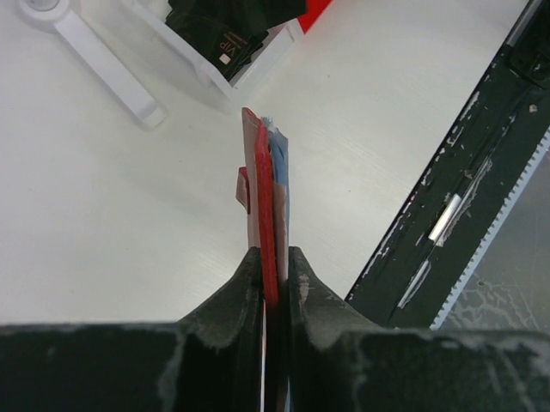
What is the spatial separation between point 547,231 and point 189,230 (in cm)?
48.0

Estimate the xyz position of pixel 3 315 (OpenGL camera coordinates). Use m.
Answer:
(-0.322, -0.130, -0.440)

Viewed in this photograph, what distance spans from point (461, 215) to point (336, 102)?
22.2 cm

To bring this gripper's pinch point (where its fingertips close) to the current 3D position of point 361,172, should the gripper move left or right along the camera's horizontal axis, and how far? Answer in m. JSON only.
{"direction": "right", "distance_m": 0.111}

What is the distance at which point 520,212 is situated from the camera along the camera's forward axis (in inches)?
19.46

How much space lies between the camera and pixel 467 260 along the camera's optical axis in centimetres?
48.8

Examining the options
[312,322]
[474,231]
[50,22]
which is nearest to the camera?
[312,322]

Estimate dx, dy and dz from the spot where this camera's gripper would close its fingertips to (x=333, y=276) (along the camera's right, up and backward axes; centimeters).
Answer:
(7.4, -7.2, -32.6)

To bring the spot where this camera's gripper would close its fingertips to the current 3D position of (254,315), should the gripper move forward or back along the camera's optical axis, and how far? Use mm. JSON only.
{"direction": "back", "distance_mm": 68}

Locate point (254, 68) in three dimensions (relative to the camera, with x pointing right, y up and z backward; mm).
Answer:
(-23, 156, -420)

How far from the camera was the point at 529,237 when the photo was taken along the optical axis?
49.6 cm

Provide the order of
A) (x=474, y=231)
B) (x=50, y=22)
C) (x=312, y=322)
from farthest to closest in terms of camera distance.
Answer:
(x=474, y=231)
(x=50, y=22)
(x=312, y=322)

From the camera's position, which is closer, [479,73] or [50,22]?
[50,22]

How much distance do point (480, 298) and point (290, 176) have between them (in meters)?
0.30

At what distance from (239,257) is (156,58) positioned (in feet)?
0.86

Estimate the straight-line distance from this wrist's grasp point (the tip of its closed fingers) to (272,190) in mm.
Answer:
48

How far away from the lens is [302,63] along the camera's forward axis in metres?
0.47

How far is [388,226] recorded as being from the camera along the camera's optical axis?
48.1cm

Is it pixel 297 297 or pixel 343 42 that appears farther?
pixel 343 42

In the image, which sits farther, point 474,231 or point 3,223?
point 474,231

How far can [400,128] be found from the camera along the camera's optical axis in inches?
18.92

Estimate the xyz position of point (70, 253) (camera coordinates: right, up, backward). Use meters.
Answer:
(-0.244, -0.057, -0.446)

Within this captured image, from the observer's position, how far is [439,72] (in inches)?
19.05

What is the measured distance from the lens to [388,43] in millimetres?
477

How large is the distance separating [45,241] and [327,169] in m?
0.35

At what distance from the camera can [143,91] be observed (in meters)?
0.43

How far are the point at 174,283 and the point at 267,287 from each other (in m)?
0.38
